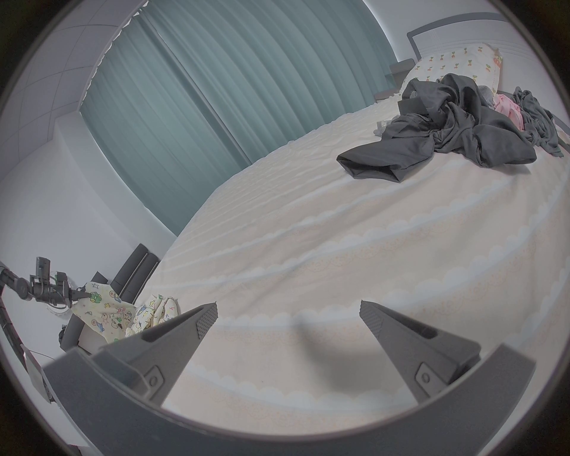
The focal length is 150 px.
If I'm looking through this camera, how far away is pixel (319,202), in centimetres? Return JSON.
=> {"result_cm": 27.0}
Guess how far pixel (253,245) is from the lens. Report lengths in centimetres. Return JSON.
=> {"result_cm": 28.8}
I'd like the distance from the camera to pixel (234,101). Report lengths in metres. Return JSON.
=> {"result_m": 1.033}
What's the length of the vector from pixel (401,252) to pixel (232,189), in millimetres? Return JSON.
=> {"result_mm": 859}
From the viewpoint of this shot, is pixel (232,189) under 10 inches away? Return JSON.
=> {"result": false}
